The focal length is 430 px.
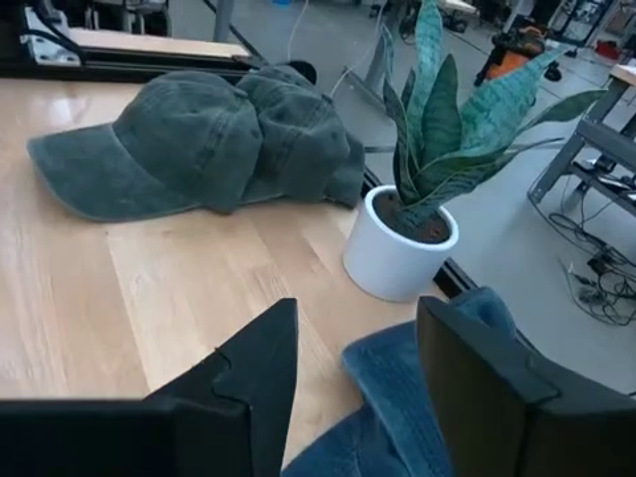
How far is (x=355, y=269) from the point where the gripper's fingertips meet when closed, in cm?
30.5

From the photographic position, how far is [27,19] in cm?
52.3

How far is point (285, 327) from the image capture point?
0.084 m

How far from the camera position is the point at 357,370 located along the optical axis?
295 mm

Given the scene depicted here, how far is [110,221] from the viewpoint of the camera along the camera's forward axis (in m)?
0.388

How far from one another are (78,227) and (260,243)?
164mm

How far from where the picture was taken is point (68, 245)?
0.356m

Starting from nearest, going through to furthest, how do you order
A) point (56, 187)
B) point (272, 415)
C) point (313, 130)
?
point (272, 415)
point (56, 187)
point (313, 130)

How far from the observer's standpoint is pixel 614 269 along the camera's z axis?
2.296 m

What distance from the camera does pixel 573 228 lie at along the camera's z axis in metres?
2.537

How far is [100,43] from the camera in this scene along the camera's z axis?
0.626m

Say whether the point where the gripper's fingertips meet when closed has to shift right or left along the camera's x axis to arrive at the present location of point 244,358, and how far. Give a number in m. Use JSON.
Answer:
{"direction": "left", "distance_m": 0.022}

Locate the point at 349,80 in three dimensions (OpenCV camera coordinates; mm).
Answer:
(232, -1184, 3191)

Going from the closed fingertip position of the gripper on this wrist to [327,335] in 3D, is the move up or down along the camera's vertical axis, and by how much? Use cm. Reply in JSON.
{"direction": "down", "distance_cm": 6.3}

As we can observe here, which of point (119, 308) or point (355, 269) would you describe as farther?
point (355, 269)

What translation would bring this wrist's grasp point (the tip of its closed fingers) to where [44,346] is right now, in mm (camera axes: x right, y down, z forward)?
(-198, 55, 179)

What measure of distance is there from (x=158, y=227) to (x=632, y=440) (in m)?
0.405

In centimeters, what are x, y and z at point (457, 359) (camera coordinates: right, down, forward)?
(2.6, 2.3, 7.9)

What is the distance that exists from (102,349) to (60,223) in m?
0.141

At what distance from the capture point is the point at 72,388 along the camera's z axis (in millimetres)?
272

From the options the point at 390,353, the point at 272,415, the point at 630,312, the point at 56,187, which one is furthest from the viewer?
the point at 630,312

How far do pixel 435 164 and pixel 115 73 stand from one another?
1.553ft

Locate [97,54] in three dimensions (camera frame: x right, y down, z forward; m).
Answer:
(-0.310, -0.258, 0.592)

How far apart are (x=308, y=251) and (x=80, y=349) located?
0.726 feet

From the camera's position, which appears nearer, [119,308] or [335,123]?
[119,308]

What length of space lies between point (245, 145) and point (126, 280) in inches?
6.59

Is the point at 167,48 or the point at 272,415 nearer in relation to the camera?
the point at 272,415
